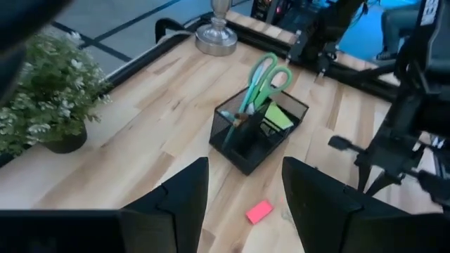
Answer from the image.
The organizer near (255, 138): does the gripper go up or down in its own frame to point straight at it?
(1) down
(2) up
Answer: (1) down
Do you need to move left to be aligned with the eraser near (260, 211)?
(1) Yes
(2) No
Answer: (2) No
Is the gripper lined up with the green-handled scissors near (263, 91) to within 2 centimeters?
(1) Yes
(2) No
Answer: (2) No
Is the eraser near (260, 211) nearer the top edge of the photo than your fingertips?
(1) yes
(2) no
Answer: (2) no
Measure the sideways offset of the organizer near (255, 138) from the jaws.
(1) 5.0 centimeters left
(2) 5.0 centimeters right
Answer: (2) 5.0 centimeters right
